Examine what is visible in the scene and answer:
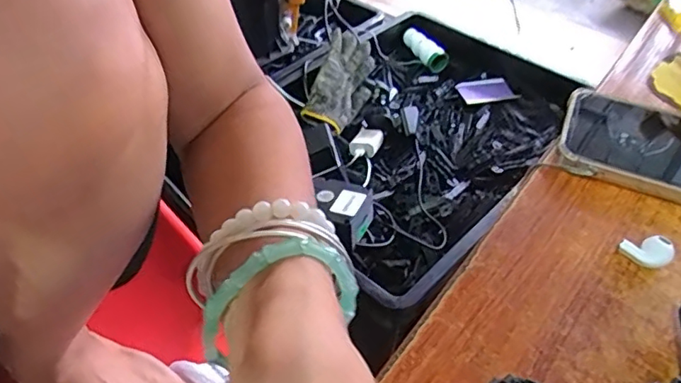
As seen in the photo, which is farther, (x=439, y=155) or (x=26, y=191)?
(x=439, y=155)

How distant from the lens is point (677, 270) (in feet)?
0.938

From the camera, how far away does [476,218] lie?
763mm

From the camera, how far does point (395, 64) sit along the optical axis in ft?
3.404

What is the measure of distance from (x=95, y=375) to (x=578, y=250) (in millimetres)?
334

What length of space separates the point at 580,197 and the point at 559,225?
1.09 inches

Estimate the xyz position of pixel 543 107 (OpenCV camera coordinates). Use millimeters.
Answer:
(356, -148, 965)

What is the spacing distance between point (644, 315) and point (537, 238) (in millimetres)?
61

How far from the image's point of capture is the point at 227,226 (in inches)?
8.56

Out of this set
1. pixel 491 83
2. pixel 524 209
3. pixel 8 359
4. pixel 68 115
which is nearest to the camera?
pixel 68 115

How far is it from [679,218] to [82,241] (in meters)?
0.312

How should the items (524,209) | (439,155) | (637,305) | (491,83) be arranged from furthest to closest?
(491,83) > (439,155) > (524,209) > (637,305)

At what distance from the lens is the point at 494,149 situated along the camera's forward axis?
2.884 feet

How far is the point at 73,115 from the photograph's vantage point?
0.169 meters

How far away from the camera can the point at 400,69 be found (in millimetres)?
1029

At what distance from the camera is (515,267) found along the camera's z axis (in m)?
0.283

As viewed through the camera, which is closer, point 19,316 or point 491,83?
point 19,316

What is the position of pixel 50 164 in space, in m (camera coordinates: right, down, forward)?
(-0.094, -0.009, 0.178)

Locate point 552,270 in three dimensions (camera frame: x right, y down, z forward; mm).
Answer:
(110, 41, 285)

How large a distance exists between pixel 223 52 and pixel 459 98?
0.764 metres

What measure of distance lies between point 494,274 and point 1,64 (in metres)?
0.226

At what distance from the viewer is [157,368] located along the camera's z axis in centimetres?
42.9

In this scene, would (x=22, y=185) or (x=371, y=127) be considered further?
(x=371, y=127)
